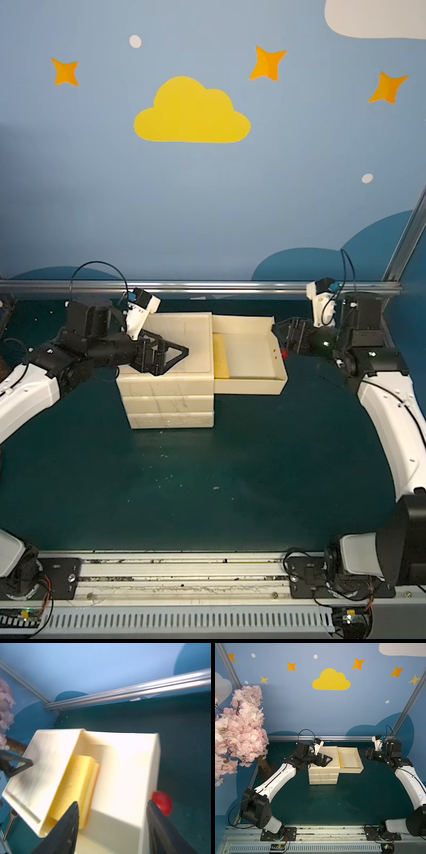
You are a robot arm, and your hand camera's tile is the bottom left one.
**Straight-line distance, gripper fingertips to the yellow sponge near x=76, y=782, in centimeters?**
15.3cm

